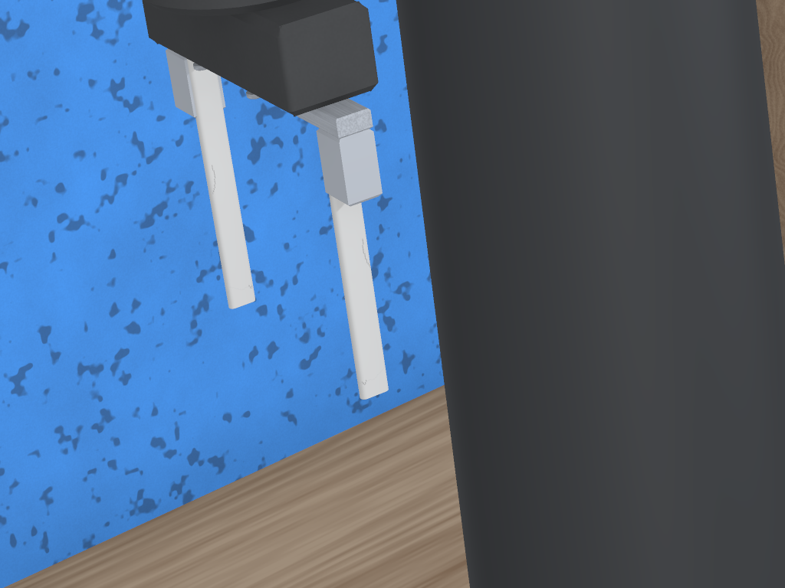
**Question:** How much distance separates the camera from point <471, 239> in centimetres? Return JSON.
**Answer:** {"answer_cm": 33.7}

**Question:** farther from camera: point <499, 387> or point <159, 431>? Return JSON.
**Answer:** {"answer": "point <159, 431>"}

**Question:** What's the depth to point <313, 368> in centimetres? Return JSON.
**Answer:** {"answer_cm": 107.3}

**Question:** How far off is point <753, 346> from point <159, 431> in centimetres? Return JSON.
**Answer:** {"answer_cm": 70.4}

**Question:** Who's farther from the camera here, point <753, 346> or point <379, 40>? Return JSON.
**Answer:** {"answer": "point <379, 40>"}

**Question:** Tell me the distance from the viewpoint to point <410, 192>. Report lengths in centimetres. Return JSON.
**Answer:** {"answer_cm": 108.7}

